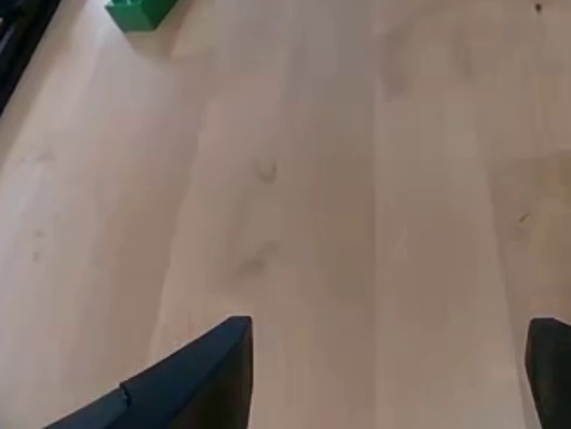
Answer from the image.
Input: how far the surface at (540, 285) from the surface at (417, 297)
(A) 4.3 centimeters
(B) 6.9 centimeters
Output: (A) 4.3 centimeters
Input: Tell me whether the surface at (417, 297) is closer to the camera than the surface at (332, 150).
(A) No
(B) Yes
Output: (B) Yes
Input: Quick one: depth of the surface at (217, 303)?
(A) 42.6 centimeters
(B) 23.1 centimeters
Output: (B) 23.1 centimeters
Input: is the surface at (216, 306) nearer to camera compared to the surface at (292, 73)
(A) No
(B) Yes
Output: (B) Yes
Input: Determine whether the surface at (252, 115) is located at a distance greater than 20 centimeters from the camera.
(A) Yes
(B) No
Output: (A) Yes
